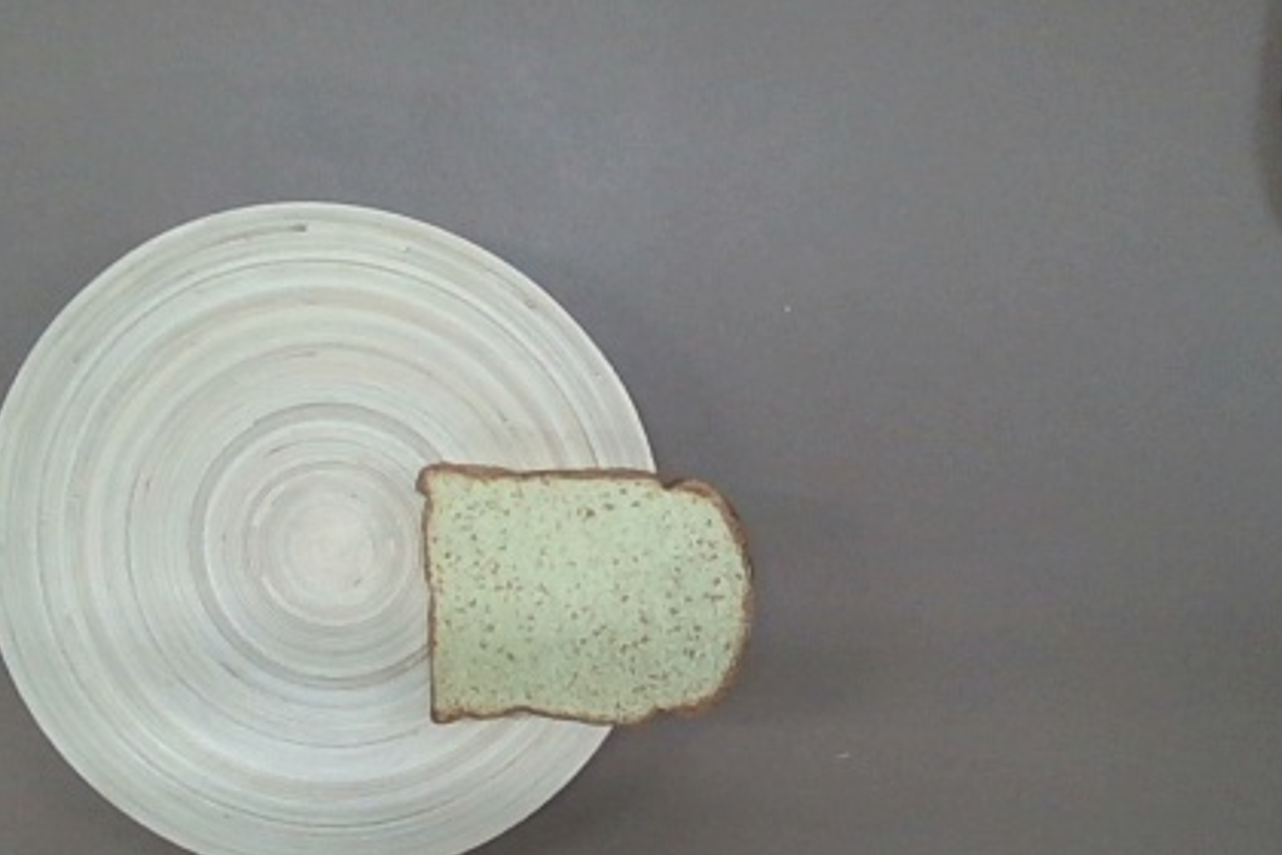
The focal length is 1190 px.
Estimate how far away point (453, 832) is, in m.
0.547
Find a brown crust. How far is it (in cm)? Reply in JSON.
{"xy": [474, 471], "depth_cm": 52.0}
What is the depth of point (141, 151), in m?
0.526
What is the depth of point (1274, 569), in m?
0.549
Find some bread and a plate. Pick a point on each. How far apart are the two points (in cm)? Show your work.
Bread: at (587, 587), depth ≈ 50.7 cm
Plate: at (215, 435), depth ≈ 53.4 cm
Difference in the image plane ≈ 18.0 cm
Depth difference = 53.4 - 50.7 = 2.7 cm
Straight-line distance = √(difference in the image plane² + depth difference²) = √(18.0² + 2.7²) = 18.2 cm
